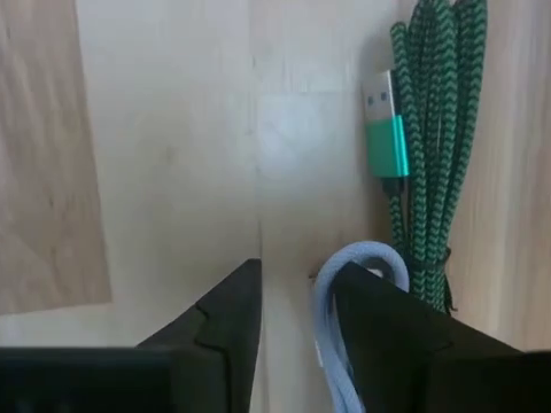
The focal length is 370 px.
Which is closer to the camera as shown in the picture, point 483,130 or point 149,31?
point 149,31

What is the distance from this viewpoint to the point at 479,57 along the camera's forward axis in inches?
3.93

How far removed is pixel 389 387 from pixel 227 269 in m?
0.055

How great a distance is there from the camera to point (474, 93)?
0.102 metres

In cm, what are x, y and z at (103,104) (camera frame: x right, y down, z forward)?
(-4.4, -2.6, 9.4)

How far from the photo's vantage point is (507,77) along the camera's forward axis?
0.120 m

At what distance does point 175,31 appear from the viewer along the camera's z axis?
9.5 centimetres

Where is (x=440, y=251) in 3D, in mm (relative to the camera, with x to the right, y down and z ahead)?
(48, 13, 110)

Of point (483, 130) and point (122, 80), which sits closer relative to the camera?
point (122, 80)

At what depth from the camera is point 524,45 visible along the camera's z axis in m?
0.120

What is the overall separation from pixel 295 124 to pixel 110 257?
64 mm

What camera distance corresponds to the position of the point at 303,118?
0.107 metres

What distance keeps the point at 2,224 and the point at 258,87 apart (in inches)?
2.99

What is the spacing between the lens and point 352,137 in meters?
0.112

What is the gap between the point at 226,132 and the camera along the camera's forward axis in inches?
4.04

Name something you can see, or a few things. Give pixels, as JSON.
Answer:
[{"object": "pale grey coiled cable", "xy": [325, 294]}, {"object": "green braided cable", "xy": [435, 149]}]

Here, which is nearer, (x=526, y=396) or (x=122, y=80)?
(x=526, y=396)
